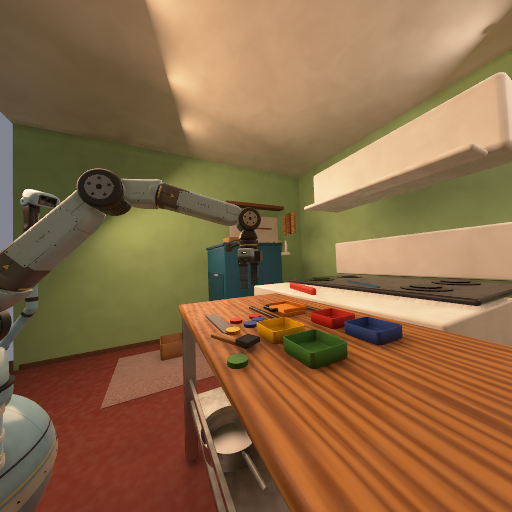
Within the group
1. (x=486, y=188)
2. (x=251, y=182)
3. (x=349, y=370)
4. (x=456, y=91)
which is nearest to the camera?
(x=349, y=370)

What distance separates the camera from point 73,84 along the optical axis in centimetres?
192.7

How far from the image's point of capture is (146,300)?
115.94 inches

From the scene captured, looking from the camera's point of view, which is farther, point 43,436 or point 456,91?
point 456,91

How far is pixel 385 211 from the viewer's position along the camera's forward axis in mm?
2714

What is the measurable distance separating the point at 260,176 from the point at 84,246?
2.998m

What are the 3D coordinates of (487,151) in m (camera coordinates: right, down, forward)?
(1.365, -0.616, 1.192)

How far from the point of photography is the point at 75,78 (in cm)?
186.7

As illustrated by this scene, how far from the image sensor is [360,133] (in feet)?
9.362

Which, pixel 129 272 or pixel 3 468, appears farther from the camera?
pixel 129 272

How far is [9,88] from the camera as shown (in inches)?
76.54

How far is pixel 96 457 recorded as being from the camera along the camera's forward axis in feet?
4.014

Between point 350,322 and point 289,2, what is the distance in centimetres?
207.0

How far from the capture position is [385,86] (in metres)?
2.082

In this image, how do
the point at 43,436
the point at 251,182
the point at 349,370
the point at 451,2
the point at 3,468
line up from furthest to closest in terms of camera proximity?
the point at 251,182 → the point at 451,2 → the point at 43,436 → the point at 3,468 → the point at 349,370

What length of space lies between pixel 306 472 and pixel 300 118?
3.037 metres

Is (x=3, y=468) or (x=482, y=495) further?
(x=3, y=468)

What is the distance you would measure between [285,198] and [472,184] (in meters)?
2.684

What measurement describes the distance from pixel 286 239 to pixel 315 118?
2.108 meters

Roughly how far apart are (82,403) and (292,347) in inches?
87.58

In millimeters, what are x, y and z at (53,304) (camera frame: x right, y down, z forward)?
(-2497, 598, 2493)

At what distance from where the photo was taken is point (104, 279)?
2732mm

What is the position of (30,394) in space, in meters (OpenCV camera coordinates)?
(-2.083, 1.280, 1.868)
